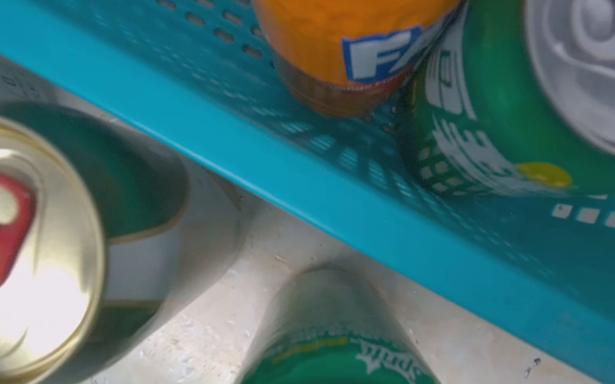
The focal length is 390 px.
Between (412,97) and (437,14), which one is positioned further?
(412,97)

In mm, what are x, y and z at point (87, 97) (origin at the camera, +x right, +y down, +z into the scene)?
(-49, -19, 91)

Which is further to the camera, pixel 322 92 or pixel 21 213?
pixel 322 92

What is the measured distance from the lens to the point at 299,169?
9.0cm

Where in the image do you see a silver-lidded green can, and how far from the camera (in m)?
[540,80], 0.073 m

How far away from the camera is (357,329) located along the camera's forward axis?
0.103 meters

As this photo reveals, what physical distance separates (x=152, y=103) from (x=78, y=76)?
0.66 inches

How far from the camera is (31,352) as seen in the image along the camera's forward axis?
0.085m

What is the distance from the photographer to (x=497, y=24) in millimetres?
82

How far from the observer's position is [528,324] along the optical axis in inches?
3.43

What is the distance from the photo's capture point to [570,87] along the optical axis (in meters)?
0.075

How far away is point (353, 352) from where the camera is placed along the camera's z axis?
0.301 ft

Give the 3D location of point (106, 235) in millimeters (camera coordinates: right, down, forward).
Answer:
(-42, 9, 84)

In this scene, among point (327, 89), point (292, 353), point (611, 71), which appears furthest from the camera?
point (327, 89)

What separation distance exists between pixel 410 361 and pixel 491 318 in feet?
0.073

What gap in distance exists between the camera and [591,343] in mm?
86

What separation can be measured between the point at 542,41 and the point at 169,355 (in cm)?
19.7
